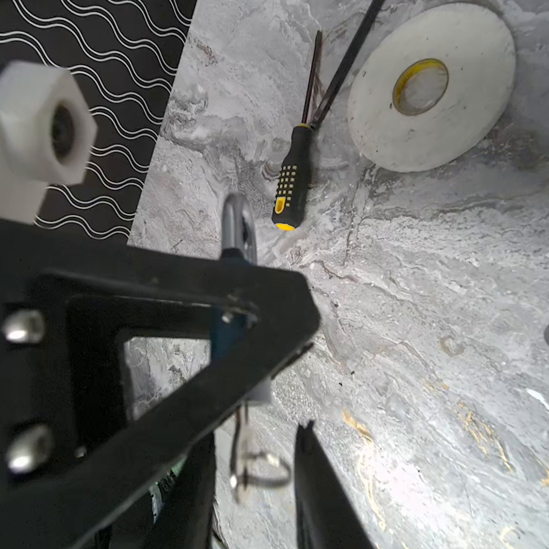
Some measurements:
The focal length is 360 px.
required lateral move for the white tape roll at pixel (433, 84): right
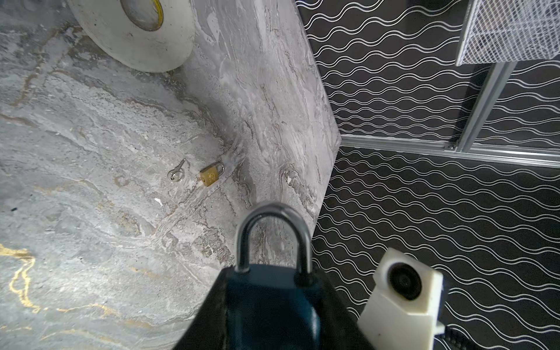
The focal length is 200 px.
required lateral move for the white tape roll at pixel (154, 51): left
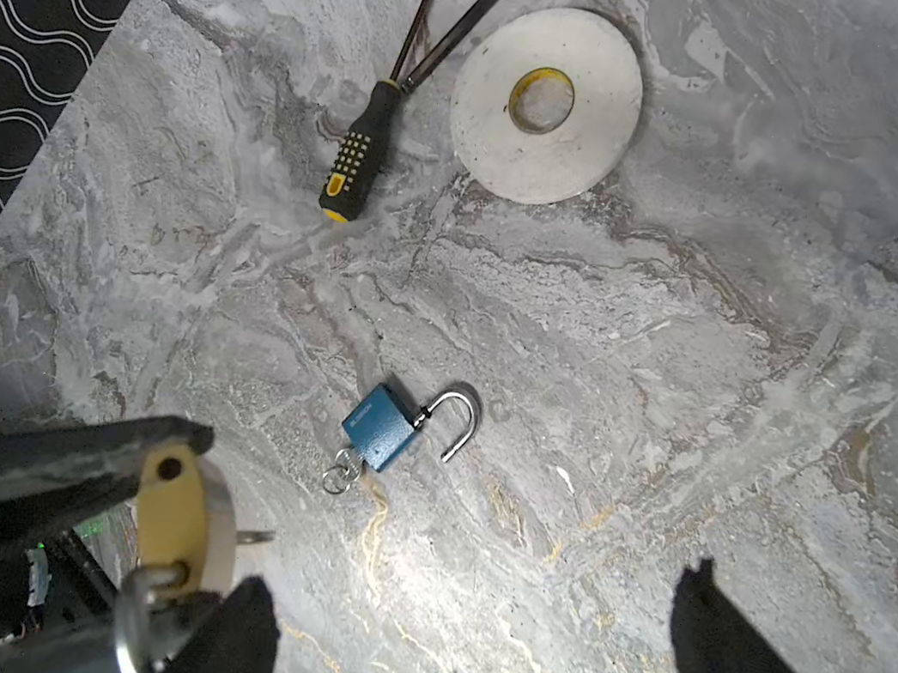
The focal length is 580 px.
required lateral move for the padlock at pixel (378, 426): left
